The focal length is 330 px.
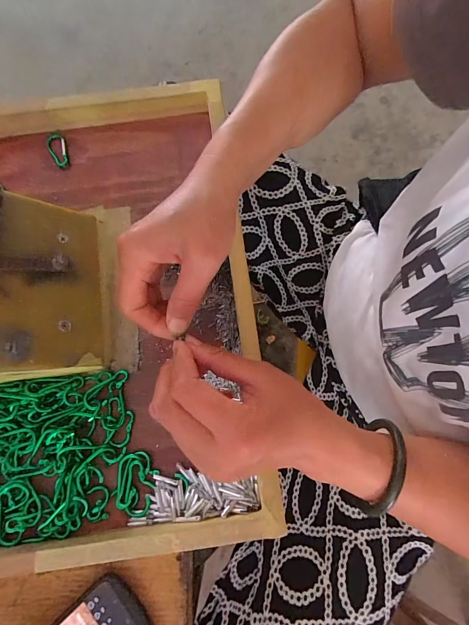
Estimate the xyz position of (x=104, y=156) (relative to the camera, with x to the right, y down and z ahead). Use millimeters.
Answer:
(-152, -182, 387)

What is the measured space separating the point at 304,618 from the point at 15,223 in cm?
45.3

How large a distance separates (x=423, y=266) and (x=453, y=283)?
0.02 metres

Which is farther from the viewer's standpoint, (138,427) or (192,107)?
(192,107)

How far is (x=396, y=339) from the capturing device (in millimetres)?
294

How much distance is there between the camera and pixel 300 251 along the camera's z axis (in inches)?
17.87

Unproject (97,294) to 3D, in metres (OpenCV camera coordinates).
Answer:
(-0.131, -0.018, 0.318)

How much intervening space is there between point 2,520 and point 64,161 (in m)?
0.37

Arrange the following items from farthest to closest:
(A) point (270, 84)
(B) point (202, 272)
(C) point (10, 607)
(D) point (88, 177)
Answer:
(D) point (88, 177) → (C) point (10, 607) → (A) point (270, 84) → (B) point (202, 272)

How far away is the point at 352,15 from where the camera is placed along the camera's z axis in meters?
0.28

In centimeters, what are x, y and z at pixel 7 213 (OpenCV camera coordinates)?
(-19.0, -8.3, 27.6)

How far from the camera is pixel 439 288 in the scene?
0.812 feet

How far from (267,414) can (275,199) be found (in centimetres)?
32.0

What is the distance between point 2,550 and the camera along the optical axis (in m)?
0.28

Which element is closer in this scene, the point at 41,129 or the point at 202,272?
the point at 202,272

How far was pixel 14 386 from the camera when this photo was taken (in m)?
0.30

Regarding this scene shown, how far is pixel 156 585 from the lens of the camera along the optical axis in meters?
0.29

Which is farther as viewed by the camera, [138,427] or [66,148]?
[66,148]

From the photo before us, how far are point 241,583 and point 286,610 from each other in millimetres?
60

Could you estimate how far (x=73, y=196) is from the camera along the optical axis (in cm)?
37.5

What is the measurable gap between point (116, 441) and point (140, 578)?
11.6 cm

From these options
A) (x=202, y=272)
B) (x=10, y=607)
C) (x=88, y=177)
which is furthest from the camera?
(x=88, y=177)

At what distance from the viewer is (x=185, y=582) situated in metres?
0.29
